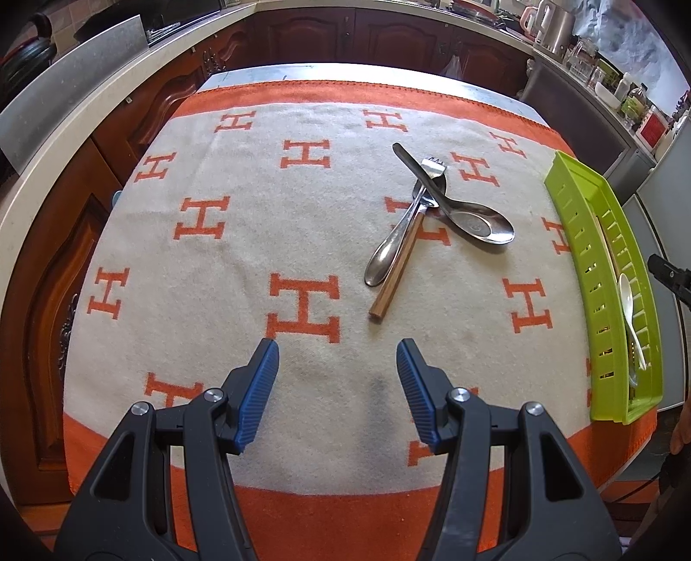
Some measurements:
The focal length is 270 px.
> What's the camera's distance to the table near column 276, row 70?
Approximately 35.1 centimeters.
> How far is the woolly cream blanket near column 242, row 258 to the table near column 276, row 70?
It comes to 37.8 centimeters.
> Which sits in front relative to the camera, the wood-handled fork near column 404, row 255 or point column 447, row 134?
Should be the wood-handled fork near column 404, row 255.
